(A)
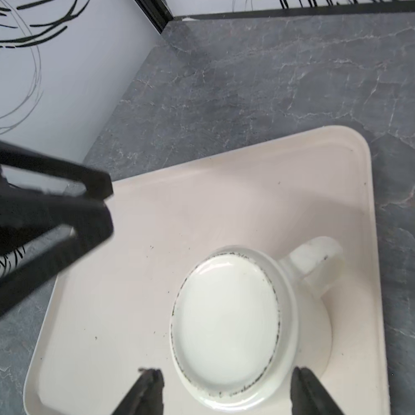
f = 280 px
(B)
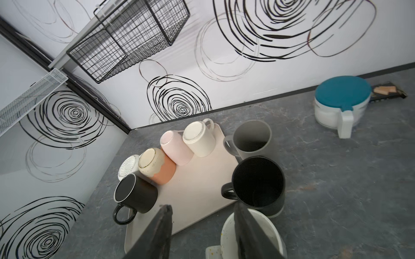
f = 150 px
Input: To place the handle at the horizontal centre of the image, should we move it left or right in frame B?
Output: Right
